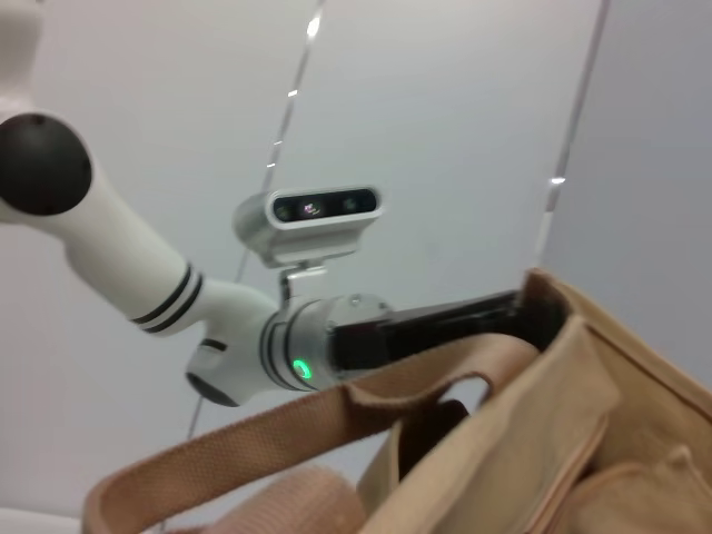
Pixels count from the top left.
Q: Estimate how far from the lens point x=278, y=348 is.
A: About 40.5 centimetres.
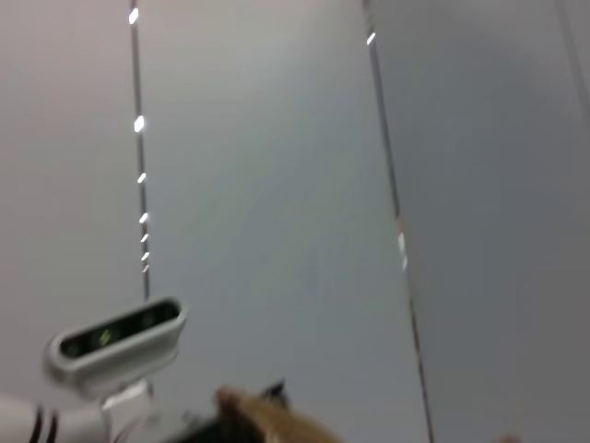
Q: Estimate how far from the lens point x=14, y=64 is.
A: About 80.3 centimetres.
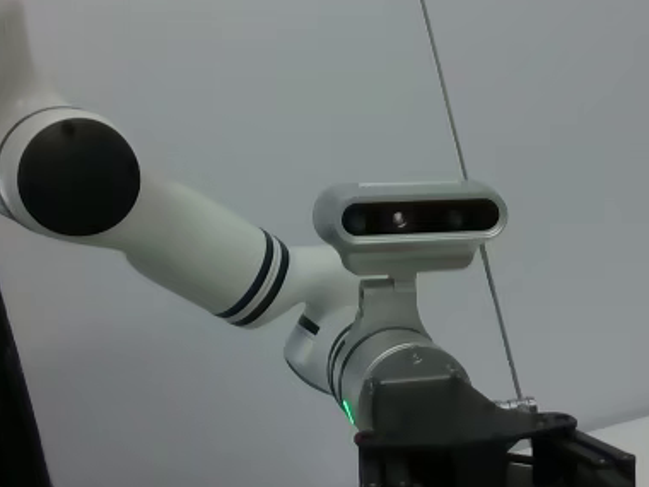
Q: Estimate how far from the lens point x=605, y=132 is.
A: About 90.7 centimetres.
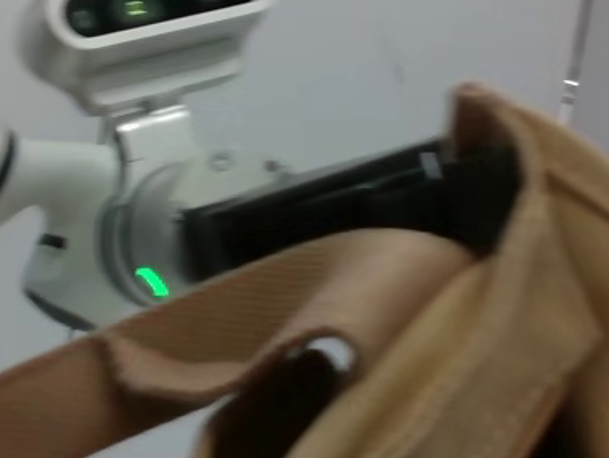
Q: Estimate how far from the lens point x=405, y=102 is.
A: About 87.1 centimetres.
